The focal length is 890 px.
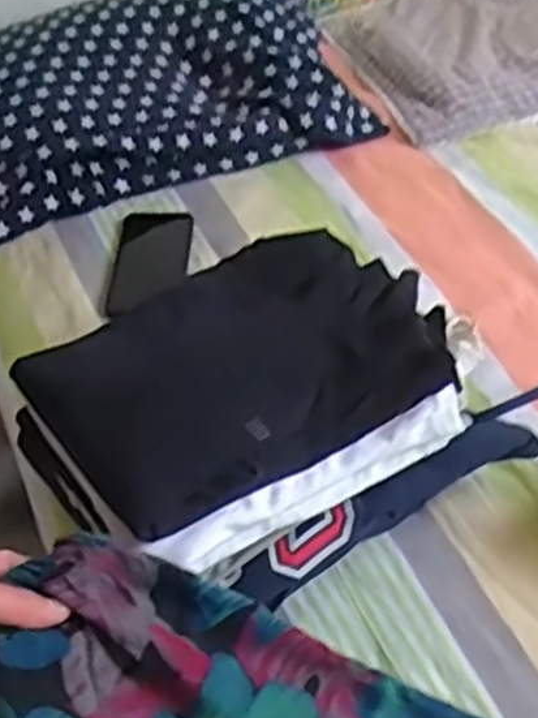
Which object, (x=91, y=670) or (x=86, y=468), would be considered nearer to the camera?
(x=91, y=670)

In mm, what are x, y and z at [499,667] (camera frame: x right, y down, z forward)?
(172, 229, 629)

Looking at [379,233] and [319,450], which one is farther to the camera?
[379,233]

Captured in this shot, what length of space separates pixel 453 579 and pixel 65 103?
0.700 metres

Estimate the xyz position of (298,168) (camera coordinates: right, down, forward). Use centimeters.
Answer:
(3.7, -21.4, 107.9)

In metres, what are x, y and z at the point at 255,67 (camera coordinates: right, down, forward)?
(-0.013, -0.343, 1.145)

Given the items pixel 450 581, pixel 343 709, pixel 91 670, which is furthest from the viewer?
pixel 450 581

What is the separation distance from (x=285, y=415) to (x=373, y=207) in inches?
17.87

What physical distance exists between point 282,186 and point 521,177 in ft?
0.902

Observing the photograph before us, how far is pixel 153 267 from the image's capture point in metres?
1.082

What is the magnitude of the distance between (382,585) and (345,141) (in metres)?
0.609

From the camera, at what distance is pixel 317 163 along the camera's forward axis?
1.090 m

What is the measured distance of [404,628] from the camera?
66.2 centimetres

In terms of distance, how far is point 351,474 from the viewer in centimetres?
66.1

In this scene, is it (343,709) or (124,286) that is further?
(124,286)

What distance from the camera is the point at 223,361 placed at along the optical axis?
68.8 cm

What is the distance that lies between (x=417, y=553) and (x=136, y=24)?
798 millimetres

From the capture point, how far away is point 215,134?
1069 mm

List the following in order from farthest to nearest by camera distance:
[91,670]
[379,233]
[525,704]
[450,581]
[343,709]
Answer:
[379,233] > [450,581] > [525,704] > [343,709] > [91,670]

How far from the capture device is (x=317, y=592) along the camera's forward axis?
0.690 m

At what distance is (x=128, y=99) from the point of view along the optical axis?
110.5 centimetres

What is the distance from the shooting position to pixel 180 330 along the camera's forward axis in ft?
2.319

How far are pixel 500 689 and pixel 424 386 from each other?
0.757 ft
